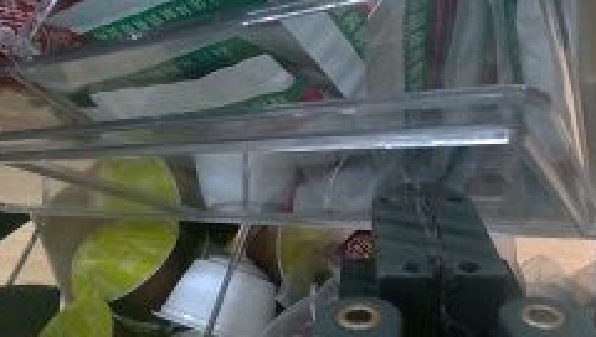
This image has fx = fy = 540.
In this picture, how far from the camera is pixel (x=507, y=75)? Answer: approx. 0.119 m
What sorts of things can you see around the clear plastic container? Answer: Printed packets, pods and a dark gripper
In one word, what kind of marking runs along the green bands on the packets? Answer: Writing
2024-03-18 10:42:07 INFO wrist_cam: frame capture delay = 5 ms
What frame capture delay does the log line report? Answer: The log line reports a frame capture delay of 5 ms.
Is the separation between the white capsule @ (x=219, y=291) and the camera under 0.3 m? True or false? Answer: true
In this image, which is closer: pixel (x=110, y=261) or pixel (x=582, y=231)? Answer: pixel (x=582, y=231)
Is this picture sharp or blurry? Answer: Blurry
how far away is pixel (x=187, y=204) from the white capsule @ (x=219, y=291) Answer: approx. 0.035 m
